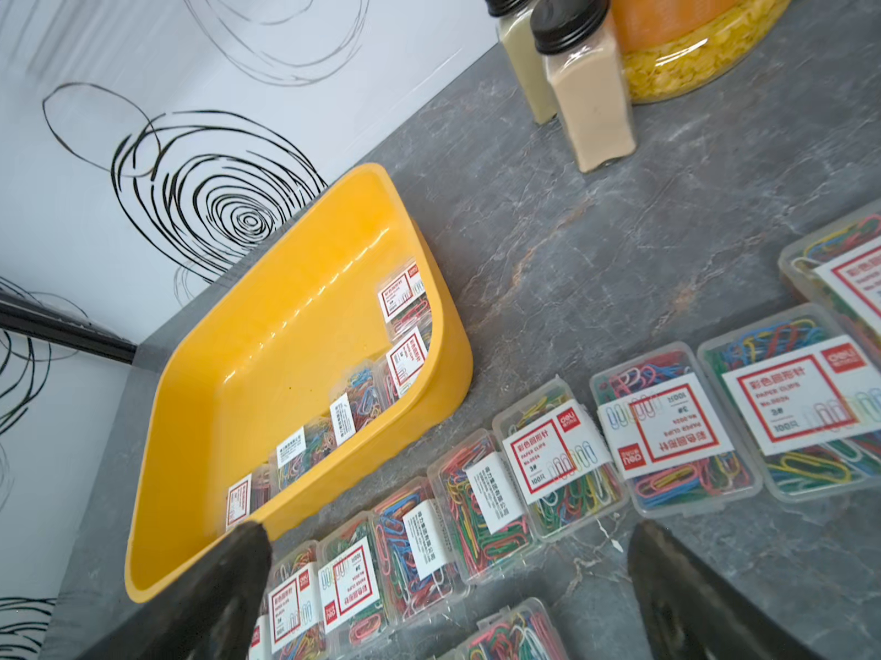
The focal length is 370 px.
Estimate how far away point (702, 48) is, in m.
0.234
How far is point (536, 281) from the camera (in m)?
0.278
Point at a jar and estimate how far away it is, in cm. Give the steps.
Position in the image: (575, 37)
Endpoints: (552, 88), (621, 74)
Size in the image = sqrt((621 - 552)**2 + (88 - 74)**2) = 70 px
True size ~ 4.1 cm
Distance from the camera = focal length * true size / size in the image = 370 * 4.1 / 70 = 21.7 cm
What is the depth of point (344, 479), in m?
0.266
